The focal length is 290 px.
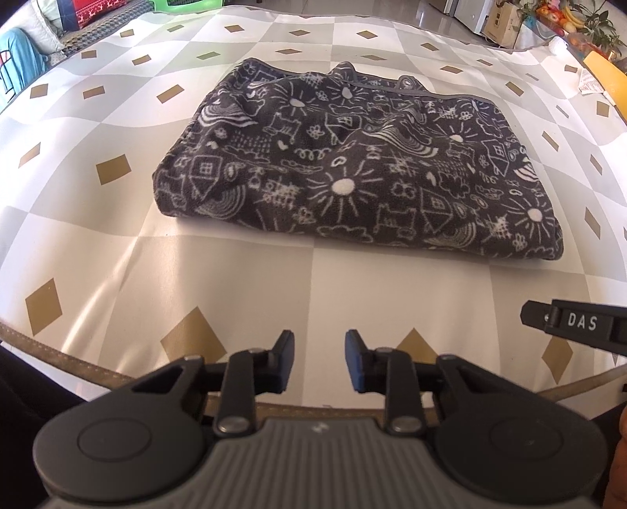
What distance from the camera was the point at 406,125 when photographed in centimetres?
25.9

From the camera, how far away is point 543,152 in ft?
1.135

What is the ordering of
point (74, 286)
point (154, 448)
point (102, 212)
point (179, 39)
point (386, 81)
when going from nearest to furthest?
point (154, 448)
point (74, 286)
point (102, 212)
point (386, 81)
point (179, 39)

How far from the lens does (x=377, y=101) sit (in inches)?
11.89

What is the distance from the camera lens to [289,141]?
0.255m

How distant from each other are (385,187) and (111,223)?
0.865 feet

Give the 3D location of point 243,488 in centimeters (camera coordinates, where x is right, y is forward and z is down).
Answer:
(-1.4, 4.1, 3.9)

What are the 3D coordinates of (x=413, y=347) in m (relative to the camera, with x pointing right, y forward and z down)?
(0.073, 0.215, 0.061)

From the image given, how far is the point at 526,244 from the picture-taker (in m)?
0.213

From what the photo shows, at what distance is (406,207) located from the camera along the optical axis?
8.24 inches

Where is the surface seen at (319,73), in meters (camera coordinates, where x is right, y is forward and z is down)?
(-0.001, 0.286, -0.230)

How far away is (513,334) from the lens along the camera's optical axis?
0.221 m

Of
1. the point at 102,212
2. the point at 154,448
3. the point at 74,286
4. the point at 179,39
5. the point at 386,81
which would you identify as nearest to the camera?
the point at 154,448

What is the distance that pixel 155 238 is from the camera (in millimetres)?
238

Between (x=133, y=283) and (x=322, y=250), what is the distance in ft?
0.556

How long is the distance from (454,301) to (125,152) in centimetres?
40.9

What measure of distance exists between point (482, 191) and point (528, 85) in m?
0.586

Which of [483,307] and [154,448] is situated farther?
[483,307]

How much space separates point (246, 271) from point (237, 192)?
6.3cm

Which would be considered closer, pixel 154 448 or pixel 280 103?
pixel 154 448

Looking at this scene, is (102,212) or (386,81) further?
(386,81)

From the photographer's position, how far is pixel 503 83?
1.492 ft

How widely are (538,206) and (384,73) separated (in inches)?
12.72
